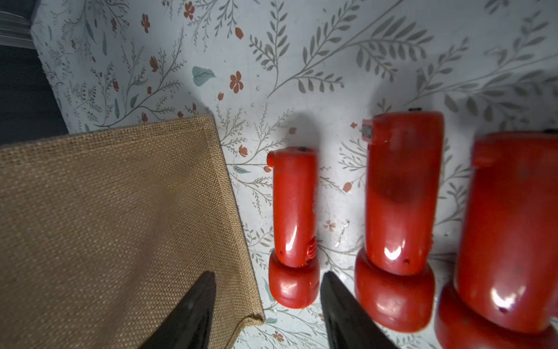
**Question:** What's the approach-axis offset to the red flashlight at 294,211 from the fingertips, in metres? Format: JSON
**Answer:** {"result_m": 0.055}

**Question:** Side of the red flashlight at 294,211 with respect to the end effector: left or right? Format: JSON
**Answer:** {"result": "right"}

